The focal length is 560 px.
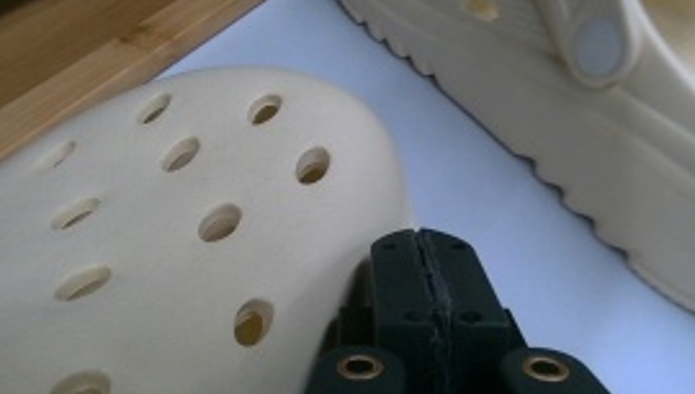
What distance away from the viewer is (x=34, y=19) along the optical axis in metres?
0.246

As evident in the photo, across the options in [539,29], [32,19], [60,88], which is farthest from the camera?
[32,19]

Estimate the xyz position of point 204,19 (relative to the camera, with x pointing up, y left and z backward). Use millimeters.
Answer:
(75, 60, -245)

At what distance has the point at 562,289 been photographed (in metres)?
0.171

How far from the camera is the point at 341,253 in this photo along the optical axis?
0.407 feet

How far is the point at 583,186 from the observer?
18.1 centimetres

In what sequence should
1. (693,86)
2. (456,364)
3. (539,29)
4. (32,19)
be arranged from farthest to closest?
(32,19), (539,29), (693,86), (456,364)

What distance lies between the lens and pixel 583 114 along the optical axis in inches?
6.75

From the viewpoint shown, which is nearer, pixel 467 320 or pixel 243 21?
pixel 467 320

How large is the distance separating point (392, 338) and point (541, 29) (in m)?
0.135

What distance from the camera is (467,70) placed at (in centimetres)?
21.3

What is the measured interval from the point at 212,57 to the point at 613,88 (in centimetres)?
15.7

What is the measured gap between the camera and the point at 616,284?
173 millimetres

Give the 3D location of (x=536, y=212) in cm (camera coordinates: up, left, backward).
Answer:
(-0.6, -6.6, -19.2)

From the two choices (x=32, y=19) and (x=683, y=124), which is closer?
(x=683, y=124)

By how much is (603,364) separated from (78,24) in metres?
0.239

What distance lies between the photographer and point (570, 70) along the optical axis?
0.167 m

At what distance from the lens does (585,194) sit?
0.593ft

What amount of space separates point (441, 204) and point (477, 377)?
0.387ft

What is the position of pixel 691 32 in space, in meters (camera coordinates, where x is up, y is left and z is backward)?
(0.061, -0.128, -0.208)

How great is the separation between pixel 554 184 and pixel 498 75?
43 mm

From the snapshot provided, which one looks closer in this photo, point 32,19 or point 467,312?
point 467,312

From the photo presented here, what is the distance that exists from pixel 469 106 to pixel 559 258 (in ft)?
0.233
